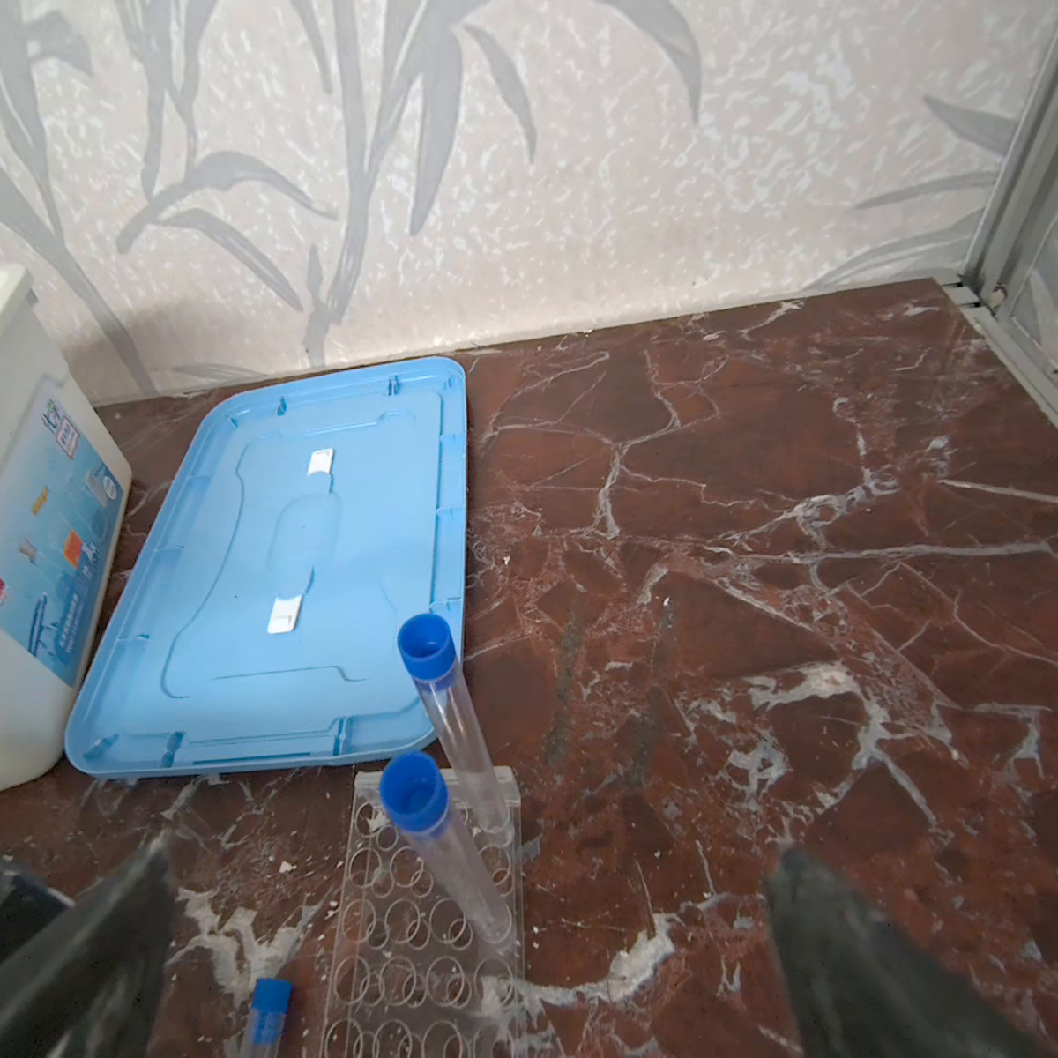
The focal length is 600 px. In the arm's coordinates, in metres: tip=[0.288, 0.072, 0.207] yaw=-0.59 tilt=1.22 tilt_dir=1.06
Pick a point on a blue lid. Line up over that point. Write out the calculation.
Blue lid: at (306, 534)
Where the gripper would land: (569, 1023)
Offset right in the picture ≈ -0.158 m
Offset up in the picture ≈ 0.271 m
Picture right, in the arm's axes = (cos(yaw), sin(yaw)) = (cos(-0.59), sin(-0.59)) = (0.831, -0.556)
Picture up, in the arm's axes = (-sin(yaw), cos(yaw)) = (0.556, 0.831)
Move = offset right * picture right + offset up * picture up = -0.158 * (0.831, -0.556) + 0.271 * (0.556, 0.831) = (0.019, 0.313) m
Target = tip + move = (0.288, 0.072) + (0.019, 0.313) = (0.307, 0.385) m
Length of the move = sqrt(0.019^2 + 0.313^2) = 0.314 m
Lined up before moving (within 0.02 m)? 0.314 >= 0.02, so no
